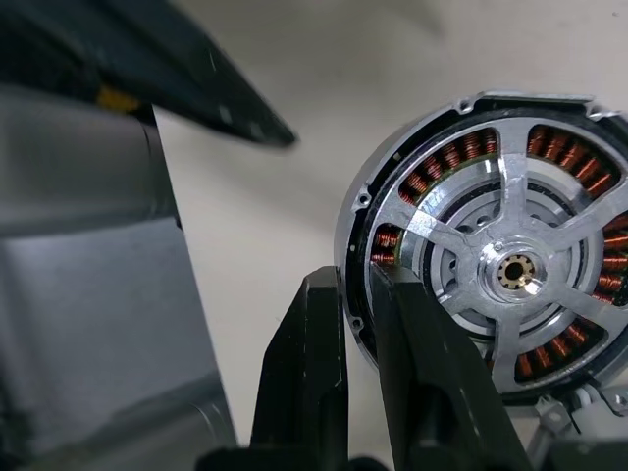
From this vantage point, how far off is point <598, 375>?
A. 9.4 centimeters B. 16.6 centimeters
A.
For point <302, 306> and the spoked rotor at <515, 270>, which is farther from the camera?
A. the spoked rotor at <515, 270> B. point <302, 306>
A.
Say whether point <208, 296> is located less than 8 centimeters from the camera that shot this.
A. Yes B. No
B.
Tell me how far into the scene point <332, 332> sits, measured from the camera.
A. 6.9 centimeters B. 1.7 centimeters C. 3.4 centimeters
A.
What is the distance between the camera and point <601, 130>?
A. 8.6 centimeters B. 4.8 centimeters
A.
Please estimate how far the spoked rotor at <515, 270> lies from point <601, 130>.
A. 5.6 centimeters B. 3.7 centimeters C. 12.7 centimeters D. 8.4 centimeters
B.
